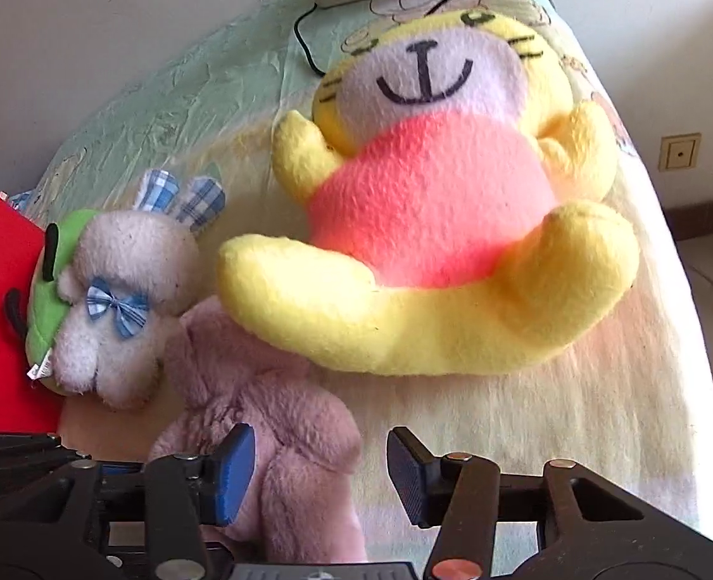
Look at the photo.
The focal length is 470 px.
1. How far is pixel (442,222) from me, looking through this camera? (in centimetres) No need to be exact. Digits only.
14
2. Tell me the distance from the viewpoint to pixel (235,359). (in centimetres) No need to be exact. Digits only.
18
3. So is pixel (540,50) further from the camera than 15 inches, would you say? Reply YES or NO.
NO
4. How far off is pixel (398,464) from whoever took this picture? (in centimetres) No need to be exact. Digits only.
12
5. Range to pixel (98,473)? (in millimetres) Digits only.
79
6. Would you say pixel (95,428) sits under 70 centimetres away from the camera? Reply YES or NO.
YES
